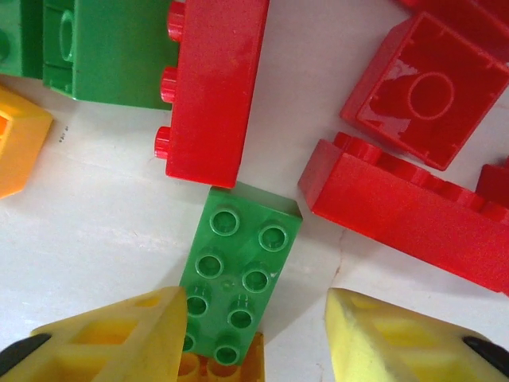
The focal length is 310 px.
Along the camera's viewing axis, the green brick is 4.1 inches out.
